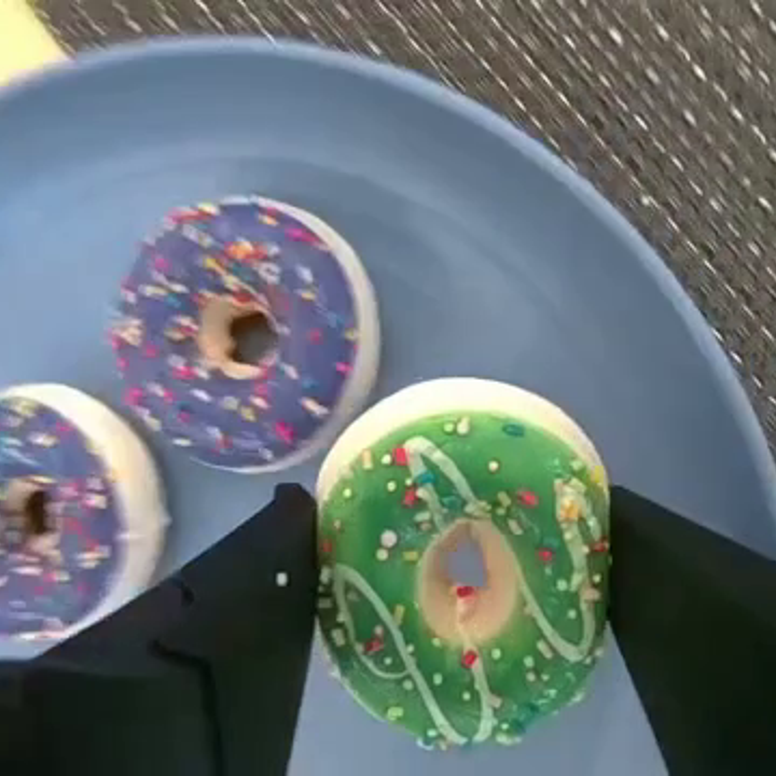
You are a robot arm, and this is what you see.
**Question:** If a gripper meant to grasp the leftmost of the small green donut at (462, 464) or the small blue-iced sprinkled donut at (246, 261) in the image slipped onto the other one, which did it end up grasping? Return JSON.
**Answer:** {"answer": "the small green donut"}

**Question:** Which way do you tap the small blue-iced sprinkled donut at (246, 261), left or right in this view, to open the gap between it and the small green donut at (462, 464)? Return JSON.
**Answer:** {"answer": "left"}

